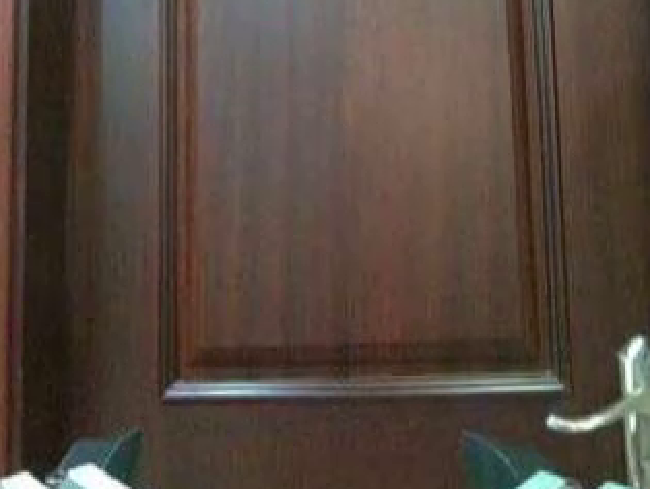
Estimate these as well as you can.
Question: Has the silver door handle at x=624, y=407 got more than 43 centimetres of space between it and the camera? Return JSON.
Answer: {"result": true}

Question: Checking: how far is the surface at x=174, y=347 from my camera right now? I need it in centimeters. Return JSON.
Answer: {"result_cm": 77.6}

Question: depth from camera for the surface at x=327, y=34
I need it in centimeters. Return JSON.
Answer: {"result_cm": 78.7}

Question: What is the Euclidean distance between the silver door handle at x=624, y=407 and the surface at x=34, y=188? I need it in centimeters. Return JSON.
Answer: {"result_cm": 64.0}

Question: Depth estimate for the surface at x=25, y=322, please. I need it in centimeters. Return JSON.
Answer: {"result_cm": 70.4}

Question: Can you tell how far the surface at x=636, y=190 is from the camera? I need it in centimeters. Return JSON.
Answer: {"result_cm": 73.6}

